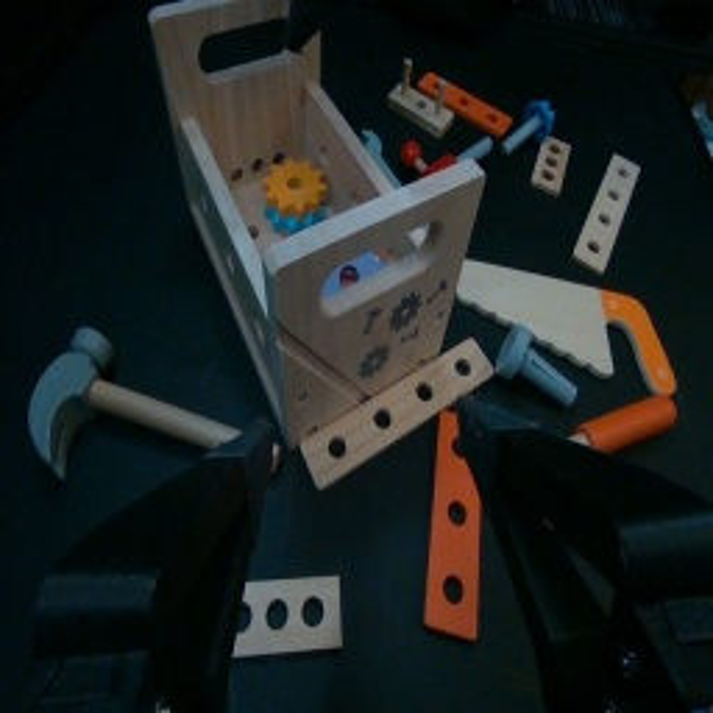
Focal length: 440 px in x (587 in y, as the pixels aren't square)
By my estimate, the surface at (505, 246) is 0.371 metres from the camera.
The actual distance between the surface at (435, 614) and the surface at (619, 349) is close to 0.214 metres.
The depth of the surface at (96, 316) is 0.310 metres.
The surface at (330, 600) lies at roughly 0.235 metres from the camera.
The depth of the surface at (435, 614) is 0.234 metres.
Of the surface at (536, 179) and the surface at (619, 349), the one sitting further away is the surface at (536, 179).
